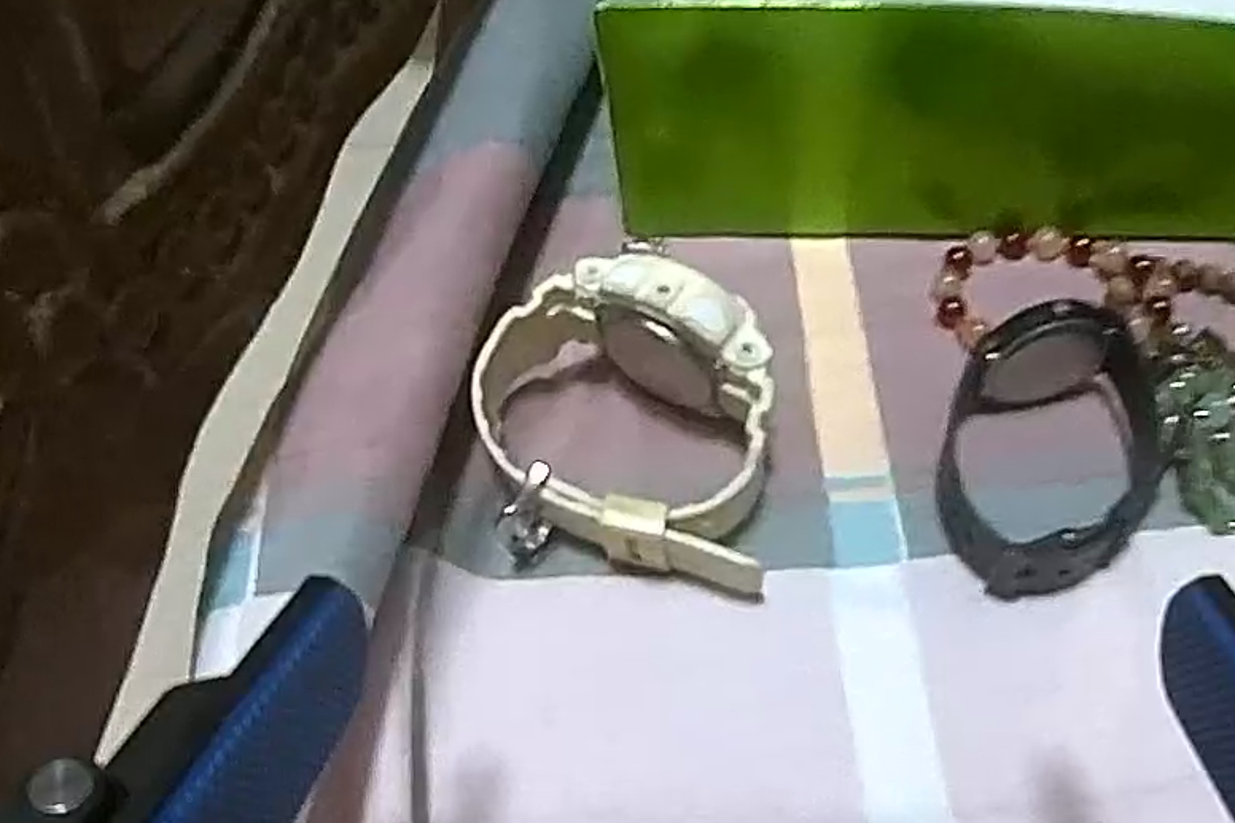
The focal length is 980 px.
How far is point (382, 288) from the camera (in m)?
0.201
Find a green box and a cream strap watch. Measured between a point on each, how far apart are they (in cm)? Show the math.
Green box: pixel (817, 58), depth ~ 22.8 cm
Cream strap watch: pixel (683, 338), depth ~ 19.8 cm
Gap in the image plane ~ 7.2 cm
Depth gap = 22.8 - 19.8 = 3.0 cm
Total distance = sqrt(gap in the image plane**2 + depth gap**2) = sqrt(7.2**2 + 3.0**2) = 7.8 cm
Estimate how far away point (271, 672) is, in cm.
8.5
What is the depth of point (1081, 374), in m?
0.222
